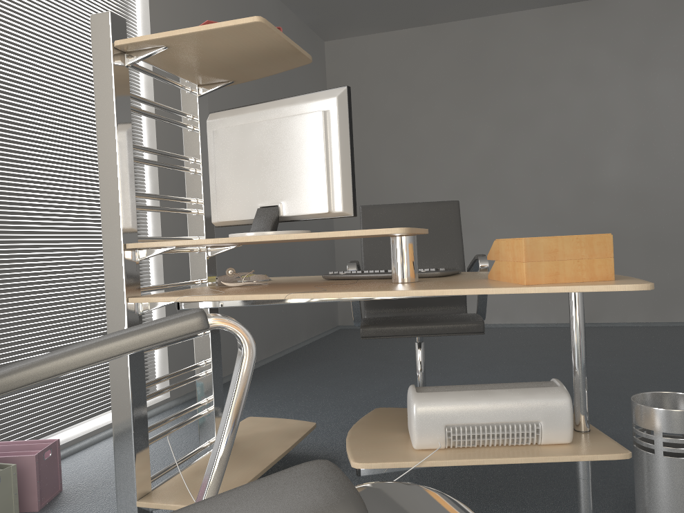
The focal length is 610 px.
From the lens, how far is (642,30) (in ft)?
17.9

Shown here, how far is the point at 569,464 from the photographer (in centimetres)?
227

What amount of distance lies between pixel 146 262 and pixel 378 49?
3.80 m

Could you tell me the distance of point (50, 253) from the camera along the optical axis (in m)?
2.75

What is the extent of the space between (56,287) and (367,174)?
3.95 metres

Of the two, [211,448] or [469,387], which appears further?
[211,448]

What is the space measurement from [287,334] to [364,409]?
2.02 m

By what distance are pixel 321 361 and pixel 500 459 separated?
3.05 metres

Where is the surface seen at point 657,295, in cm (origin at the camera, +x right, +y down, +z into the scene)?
(284, 35, 550)

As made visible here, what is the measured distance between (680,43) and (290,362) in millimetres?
4367

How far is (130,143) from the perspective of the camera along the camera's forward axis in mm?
1841

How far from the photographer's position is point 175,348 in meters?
3.53

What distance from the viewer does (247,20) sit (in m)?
1.64

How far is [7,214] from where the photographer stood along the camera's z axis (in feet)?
8.30

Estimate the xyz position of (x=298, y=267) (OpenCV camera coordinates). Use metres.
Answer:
(-0.38, 0.10, 5.41)

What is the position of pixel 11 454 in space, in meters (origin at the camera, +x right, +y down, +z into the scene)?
(-1.15, 0.69, 2.14)

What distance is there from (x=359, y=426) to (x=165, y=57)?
1296mm

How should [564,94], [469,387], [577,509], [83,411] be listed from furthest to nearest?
[564,94] → [83,411] → [577,509] → [469,387]

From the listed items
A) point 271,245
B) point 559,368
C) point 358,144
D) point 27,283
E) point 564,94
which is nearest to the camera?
point 27,283

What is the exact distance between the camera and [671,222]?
5.44m

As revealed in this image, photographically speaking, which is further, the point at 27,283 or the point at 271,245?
the point at 271,245

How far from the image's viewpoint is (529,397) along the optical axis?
165 cm

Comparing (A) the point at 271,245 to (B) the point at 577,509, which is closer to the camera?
(B) the point at 577,509
